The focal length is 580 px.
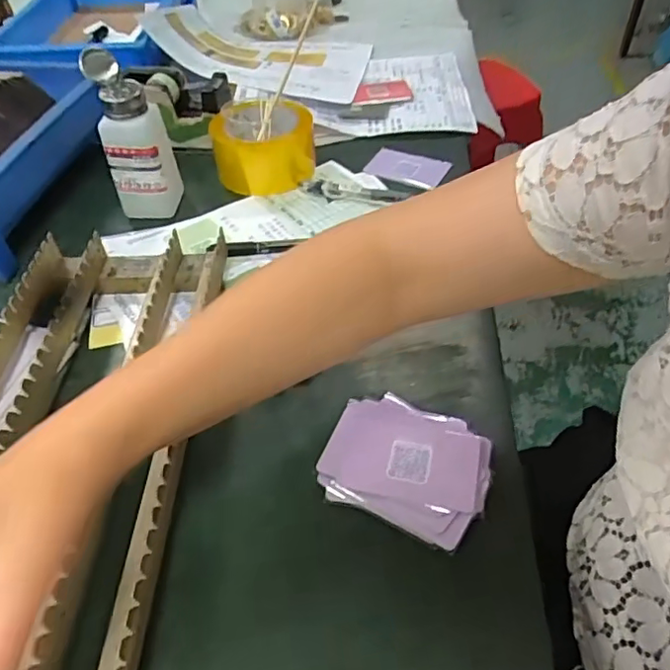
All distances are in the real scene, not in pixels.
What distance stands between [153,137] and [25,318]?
0.666 feet

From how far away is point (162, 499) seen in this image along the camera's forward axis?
342 mm

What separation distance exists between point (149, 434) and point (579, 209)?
9.06 inches

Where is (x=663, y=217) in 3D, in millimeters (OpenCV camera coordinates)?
(146, -52, 259)

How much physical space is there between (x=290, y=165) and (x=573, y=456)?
1.325 feet

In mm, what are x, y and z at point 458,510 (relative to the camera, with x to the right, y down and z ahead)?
(75, 107, 355)

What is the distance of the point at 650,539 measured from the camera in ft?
0.97

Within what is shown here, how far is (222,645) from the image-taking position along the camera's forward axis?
328 millimetres

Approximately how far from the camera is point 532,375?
53.66 inches

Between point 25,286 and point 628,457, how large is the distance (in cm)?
44.7

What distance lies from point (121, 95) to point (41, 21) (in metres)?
0.50

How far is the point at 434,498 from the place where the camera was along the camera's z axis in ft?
1.18

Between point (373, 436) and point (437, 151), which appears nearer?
point (373, 436)

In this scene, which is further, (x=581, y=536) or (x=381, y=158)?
(x=381, y=158)

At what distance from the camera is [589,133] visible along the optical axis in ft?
0.91

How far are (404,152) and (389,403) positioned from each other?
0.35 metres

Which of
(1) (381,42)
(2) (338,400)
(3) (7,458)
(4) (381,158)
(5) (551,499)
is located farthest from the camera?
(1) (381,42)

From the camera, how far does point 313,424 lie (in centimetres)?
41.6

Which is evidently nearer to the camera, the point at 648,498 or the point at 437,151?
the point at 648,498

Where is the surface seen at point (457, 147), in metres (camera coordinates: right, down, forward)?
(0.139, -0.214, 0.664)

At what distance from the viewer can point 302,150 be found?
2.062ft

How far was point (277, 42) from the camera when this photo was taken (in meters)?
0.85

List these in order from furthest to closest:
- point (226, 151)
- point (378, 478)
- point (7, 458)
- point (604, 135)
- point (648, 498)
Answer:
point (226, 151) → point (378, 478) → point (648, 498) → point (604, 135) → point (7, 458)
